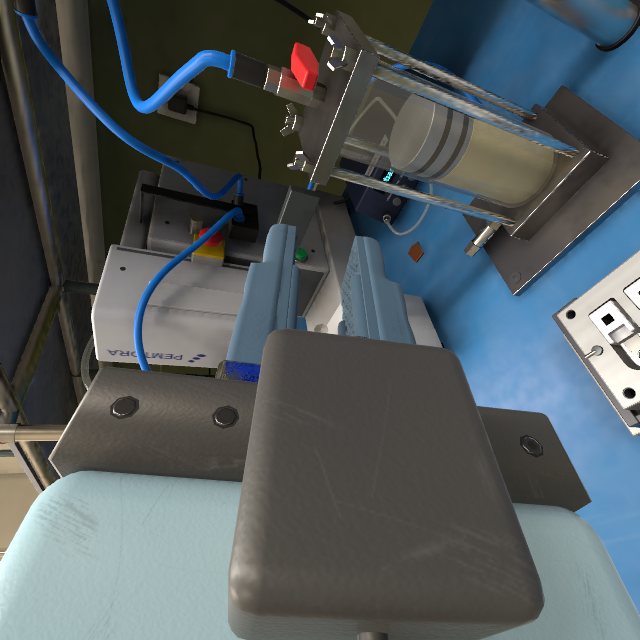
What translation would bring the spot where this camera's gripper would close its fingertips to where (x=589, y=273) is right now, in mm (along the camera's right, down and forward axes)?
(206, -10, 127)

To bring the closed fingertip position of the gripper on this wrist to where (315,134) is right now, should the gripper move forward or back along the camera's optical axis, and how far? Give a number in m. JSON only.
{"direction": "forward", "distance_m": 0.094}

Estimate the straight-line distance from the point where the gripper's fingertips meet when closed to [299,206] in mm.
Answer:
136

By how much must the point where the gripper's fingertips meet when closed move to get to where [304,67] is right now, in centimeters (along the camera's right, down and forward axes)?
(-0.8, -10.9, 4.1)

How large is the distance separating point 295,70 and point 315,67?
0.038ft

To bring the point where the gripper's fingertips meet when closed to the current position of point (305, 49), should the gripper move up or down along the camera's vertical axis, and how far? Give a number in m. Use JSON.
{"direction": "up", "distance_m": 0.134}

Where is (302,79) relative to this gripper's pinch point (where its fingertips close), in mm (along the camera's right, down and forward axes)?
(-10, -104, 43)

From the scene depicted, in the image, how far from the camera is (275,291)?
0.112m

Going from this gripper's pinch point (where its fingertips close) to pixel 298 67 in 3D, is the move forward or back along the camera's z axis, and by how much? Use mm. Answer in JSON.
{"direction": "forward", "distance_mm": 47}

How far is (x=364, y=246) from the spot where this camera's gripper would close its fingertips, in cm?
2.2

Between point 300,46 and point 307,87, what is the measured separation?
0.040 metres

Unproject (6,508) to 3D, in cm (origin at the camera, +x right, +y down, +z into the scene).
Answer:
(-189.4, 113.9, 223.0)

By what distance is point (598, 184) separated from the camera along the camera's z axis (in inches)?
10.87

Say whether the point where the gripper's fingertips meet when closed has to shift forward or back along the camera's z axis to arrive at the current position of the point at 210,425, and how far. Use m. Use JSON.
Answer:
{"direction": "back", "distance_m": 0.090}

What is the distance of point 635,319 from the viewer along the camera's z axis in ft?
0.689

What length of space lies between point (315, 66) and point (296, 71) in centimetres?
1.1

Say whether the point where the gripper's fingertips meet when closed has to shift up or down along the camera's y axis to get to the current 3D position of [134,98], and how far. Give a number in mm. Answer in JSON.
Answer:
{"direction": "up", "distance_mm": 142}

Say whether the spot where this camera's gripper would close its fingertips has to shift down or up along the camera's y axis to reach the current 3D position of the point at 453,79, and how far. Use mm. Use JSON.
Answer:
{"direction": "up", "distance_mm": 153}

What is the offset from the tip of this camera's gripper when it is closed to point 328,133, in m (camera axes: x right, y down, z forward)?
(0.005, -0.089, 0.071)

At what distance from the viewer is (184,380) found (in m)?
0.072
